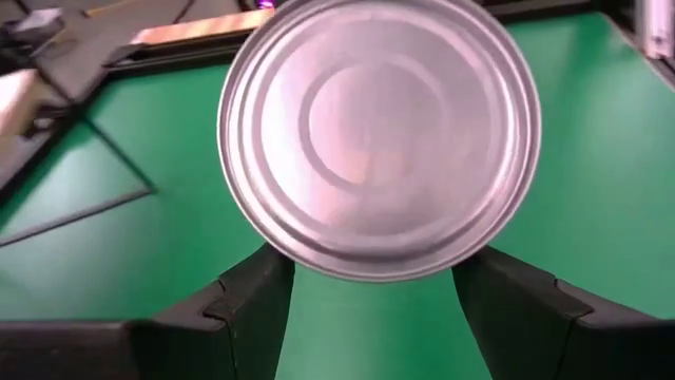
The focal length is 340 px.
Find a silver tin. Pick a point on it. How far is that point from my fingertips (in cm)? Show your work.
Where the fingertips would meet: at (372, 253), depth ≈ 11.0 cm
Silver tin: at (381, 117), depth ≈ 9.1 cm
Ahead = object depth − fingertip depth = 9.1 − 11.0 = -1.9 cm
Right of the fingertips ≈ 0.1 cm
Down from the fingertips ≈ -3.9 cm
Total distance = √(ahead² + right² + down²) = √((-1.9)² + 0.1² + (-3.9)²) = 4.3 cm
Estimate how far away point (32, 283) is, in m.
0.333
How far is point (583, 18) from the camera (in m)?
0.460
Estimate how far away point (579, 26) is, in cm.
44.7
